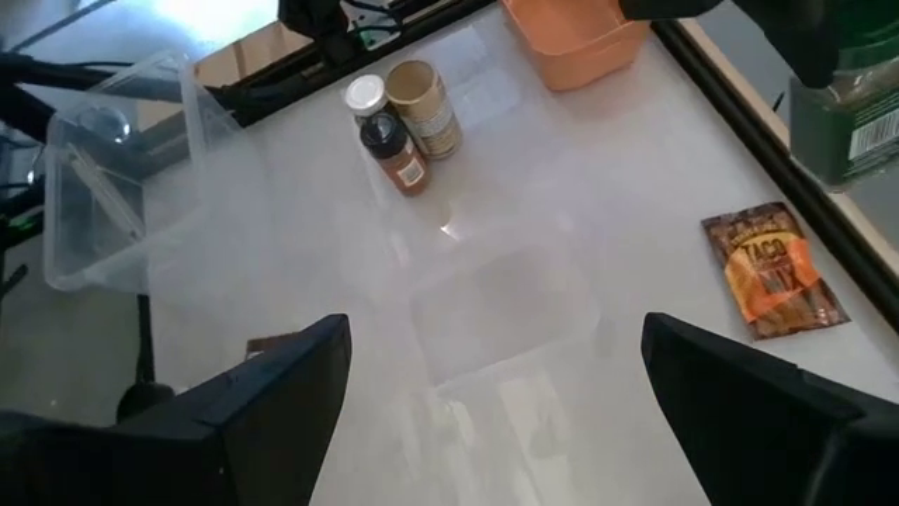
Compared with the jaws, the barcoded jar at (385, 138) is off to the left.
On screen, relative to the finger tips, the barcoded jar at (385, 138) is higher.
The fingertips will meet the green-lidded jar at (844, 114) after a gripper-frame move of 187 mm to the right, 41 mm up and 146 mm forward.
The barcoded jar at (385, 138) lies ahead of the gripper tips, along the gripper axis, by 378 mm.
